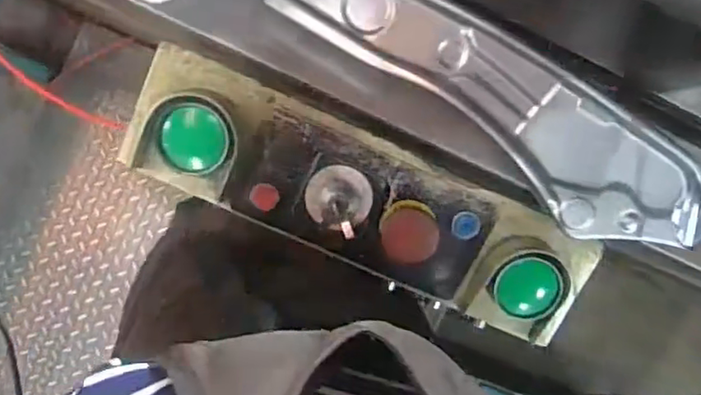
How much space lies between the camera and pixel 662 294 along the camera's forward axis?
6.435 ft

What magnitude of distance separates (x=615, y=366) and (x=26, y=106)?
202.4 centimetres

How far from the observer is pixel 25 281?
132.0cm

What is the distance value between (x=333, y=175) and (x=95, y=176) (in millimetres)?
894

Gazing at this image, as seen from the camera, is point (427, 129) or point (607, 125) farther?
point (427, 129)

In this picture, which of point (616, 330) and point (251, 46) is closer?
point (251, 46)

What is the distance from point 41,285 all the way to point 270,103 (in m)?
0.961

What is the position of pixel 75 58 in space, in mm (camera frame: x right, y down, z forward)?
(-583, -296, 1297)

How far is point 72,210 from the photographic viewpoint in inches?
52.44

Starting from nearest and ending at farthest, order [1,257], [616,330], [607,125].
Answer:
1. [607,125]
2. [1,257]
3. [616,330]

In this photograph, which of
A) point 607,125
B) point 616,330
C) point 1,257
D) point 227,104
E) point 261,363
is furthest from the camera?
point 616,330

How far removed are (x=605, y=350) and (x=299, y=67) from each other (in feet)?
6.498

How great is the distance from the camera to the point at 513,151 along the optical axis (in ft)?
1.769

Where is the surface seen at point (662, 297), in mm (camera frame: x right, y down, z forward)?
(999, 320, 1966)

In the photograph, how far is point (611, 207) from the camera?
551mm

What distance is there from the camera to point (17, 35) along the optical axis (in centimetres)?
156.6

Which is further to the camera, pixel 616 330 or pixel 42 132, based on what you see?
pixel 616 330

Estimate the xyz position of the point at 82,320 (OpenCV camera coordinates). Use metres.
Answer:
(-0.583, 0.268, 1.339)

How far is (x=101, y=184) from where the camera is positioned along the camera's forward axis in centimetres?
134.1

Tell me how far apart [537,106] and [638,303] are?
1778mm

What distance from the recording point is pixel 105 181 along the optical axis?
4.400 feet

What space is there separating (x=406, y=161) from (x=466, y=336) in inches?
50.44

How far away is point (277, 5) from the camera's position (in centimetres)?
53.3
